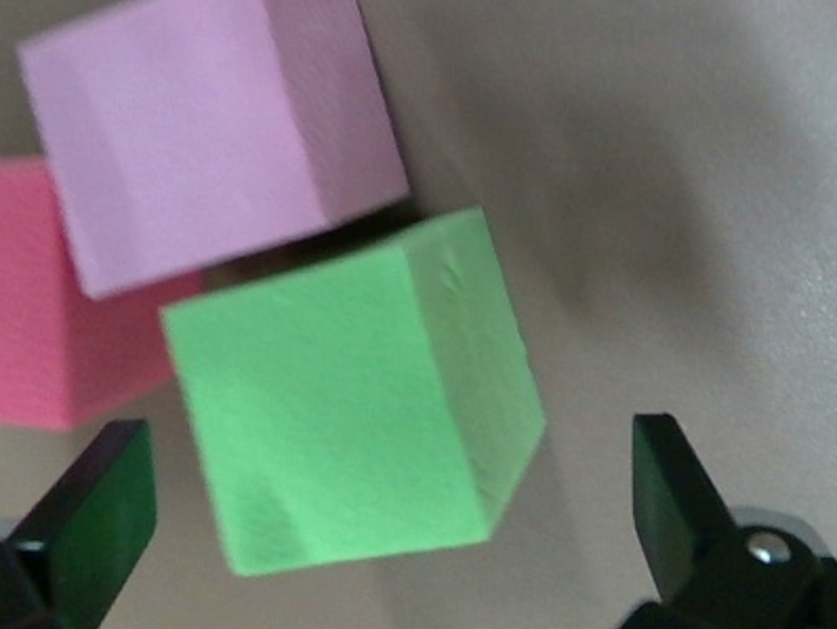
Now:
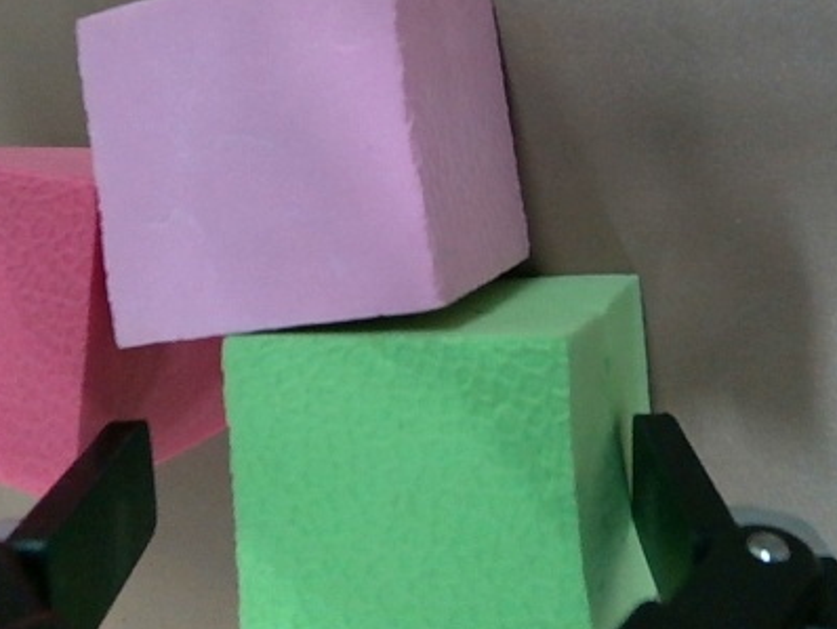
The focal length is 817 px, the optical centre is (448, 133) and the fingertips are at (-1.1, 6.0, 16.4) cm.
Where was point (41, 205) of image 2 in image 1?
[9, 200]
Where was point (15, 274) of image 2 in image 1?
out of view
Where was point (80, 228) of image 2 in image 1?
[45, 214]
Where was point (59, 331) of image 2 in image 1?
[38, 296]
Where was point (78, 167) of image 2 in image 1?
[36, 167]
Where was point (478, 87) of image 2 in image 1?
[346, 61]
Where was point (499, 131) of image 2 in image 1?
[371, 96]
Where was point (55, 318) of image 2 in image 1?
[34, 287]
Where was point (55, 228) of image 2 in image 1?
[24, 216]
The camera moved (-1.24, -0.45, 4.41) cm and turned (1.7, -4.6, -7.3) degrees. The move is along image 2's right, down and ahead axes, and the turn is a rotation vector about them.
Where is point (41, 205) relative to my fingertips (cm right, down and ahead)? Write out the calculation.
Match in image 1: (9, 200)
Lens distortion: small
Without the rotation = (9, 200) rotated by (-1.7, 4.6, 7.3) degrees = (83, 171)
Disparity in x = 83 − 41 = 42 px
Pixels from centre = 83 − 448 = -365 px
Depth = (focal length × move right − pixels from centre × move ahead) ÷ disparity = (817 × (-1.24) − (-365) × 4.41) ÷ 42 = (-1013.08 − (-1609.65)) ÷ 42 = 596.57 ÷ 42 = 14.2 cm
Right of the camera = (x − centre x) × depth ÷ focal length = (41 − 448) × 14.2 ÷ 817 = -7.1 cm
Down from the camera = (y − centre y) × depth ÷ focal length = (205 − 133) × 14.2 ÷ 817 = 1.3 cm
From the fingertips = (right, down, depth) − fingertips = (-7.1, 1.3, 14.2) − (-1.1, 6.0, 16.4) = (-6.0, -4.7, -2.2) cm
Would closing now pinch that exact spot? no
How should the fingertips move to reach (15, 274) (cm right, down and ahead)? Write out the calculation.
Match in image 1: out of view, so can't triangulate
Estimated depth ≈ 15.2 cm
Right of the camera = (x − centre x) × depth ÷ focal length = (15 − 448) × 15.2 ÷ 817 = -8.1 cm
Down from the camera = (y − centre y) × depth ÷ focal length = (274 − 133) × 15.2 ÷ 817 = 2.6 cm
From the fingertips = (right, down, depth) − fingertips = (-8.1, 2.6, 15.2) − (-1.1, 6.0, 16.4) = (-7.0, -3.4, -1.2) cm
Would closing now pinch that exact spot? no
